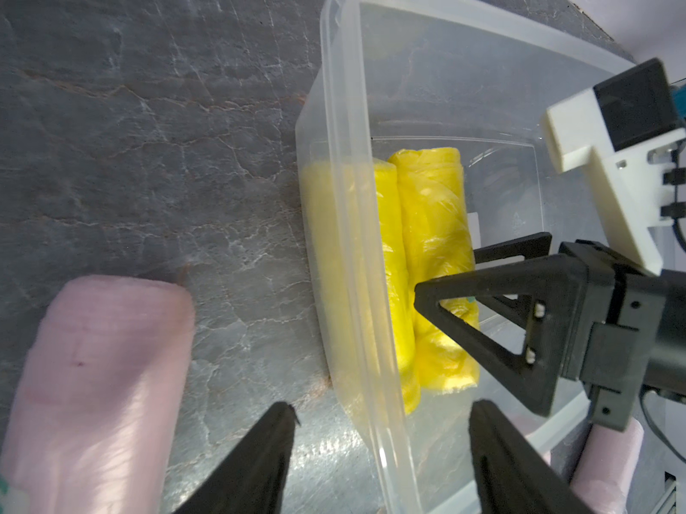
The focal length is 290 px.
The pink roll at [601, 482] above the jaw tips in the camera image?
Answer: no
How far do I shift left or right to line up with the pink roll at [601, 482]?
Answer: 253 mm right
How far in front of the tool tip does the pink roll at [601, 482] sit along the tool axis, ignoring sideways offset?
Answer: 116 mm
